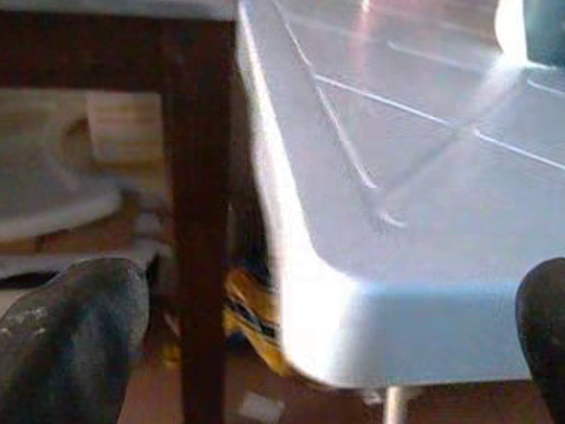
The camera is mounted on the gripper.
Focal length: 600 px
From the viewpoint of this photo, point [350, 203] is 21.5 cm away.
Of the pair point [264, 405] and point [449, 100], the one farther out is point [264, 405].
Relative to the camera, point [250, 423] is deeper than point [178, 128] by 37.8 cm.
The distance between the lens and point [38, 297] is 8.0 cm.
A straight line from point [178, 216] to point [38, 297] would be 58.6 cm long.
